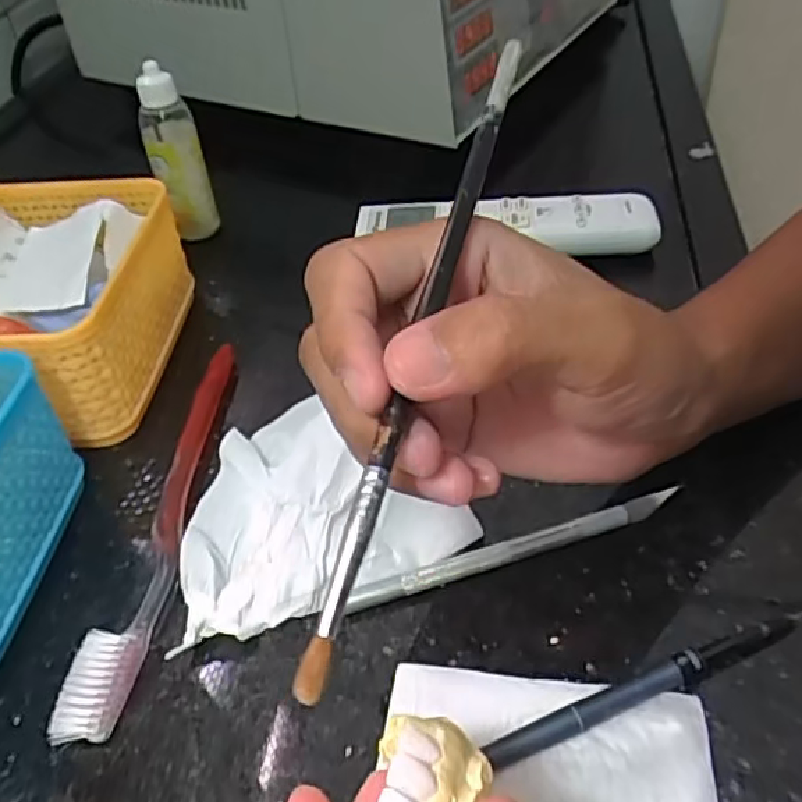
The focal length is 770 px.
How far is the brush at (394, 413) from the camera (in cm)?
19.1
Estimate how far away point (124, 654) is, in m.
0.298
